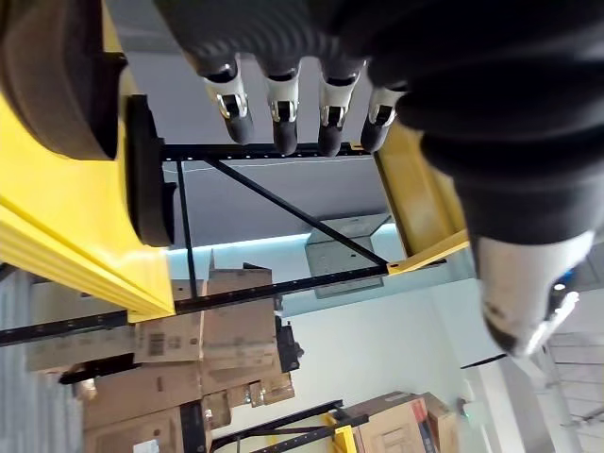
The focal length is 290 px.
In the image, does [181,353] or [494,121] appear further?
[181,353]

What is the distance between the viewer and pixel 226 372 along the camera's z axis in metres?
1.28

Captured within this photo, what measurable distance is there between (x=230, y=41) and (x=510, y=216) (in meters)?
0.09

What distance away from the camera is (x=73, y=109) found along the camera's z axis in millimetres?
205

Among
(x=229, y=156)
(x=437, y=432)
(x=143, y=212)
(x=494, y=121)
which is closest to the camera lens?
(x=494, y=121)

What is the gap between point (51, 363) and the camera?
85.5 centimetres

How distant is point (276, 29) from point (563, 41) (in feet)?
0.18

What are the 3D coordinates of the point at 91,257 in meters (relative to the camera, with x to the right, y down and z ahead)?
(-0.187, 0.012, 0.259)

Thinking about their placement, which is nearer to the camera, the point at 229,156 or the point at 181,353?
the point at 229,156

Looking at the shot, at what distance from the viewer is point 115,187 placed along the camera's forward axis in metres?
0.37

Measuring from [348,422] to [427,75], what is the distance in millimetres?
1441

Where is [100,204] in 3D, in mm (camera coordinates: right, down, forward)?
(-214, -40, 311)

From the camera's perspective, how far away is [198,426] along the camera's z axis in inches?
47.64

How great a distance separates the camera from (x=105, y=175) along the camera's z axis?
340 millimetres

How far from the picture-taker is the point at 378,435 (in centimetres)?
136.6

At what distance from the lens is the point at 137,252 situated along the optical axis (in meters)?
0.41

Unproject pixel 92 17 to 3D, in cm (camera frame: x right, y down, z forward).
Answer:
(-22.0, -23.2, 30.5)

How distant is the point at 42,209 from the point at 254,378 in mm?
1270

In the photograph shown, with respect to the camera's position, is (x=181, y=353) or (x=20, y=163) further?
(x=181, y=353)

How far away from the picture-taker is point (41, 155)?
21.7cm

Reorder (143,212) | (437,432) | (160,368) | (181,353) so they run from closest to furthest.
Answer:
(143,212) < (181,353) < (160,368) < (437,432)

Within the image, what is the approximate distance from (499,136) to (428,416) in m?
1.75

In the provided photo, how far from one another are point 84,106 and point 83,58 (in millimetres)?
53
